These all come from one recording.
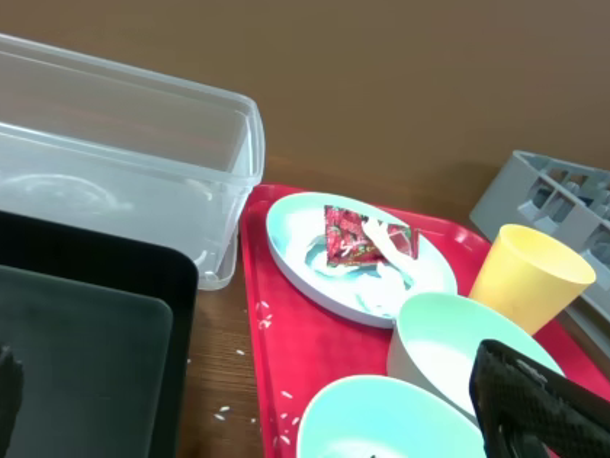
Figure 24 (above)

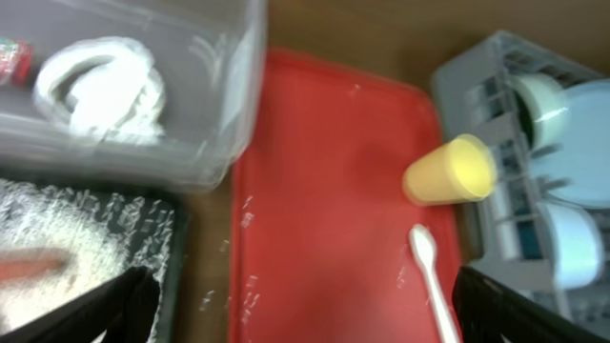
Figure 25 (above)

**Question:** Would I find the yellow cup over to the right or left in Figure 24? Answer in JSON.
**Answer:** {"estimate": "right"}

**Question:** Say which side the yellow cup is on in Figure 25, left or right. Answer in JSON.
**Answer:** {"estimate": "right"}

